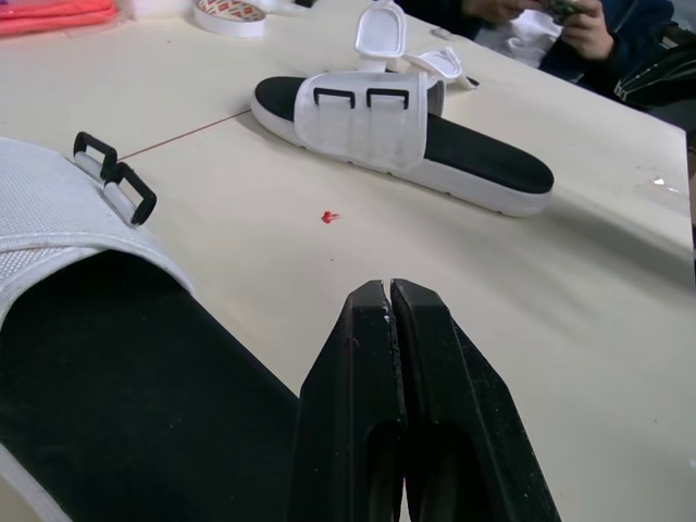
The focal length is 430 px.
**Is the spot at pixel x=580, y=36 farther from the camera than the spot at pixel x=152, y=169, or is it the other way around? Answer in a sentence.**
Out of the spot at pixel x=580, y=36 and the spot at pixel x=152, y=169, the one further from the camera is the spot at pixel x=580, y=36.

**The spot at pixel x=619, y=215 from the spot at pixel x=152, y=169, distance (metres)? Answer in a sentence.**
The Euclidean distance from the spot at pixel x=619, y=215 to the spot at pixel x=152, y=169 measures 0.395 m.

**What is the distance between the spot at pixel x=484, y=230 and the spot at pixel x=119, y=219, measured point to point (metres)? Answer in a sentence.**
Measured point to point, the spot at pixel x=484, y=230 and the spot at pixel x=119, y=219 are 0.251 m apart.

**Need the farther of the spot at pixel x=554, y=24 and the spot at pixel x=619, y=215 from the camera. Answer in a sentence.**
Comparing how far the spot at pixel x=554, y=24 and the spot at pixel x=619, y=215 are from the camera, the farther is the spot at pixel x=554, y=24.

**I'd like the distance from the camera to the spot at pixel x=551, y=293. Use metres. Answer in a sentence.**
From the lens, the spot at pixel x=551, y=293 is about 0.295 m away.

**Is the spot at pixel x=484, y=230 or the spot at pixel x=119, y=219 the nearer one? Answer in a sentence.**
Of the spot at pixel x=484, y=230 and the spot at pixel x=119, y=219, the shallower in depth is the spot at pixel x=119, y=219.

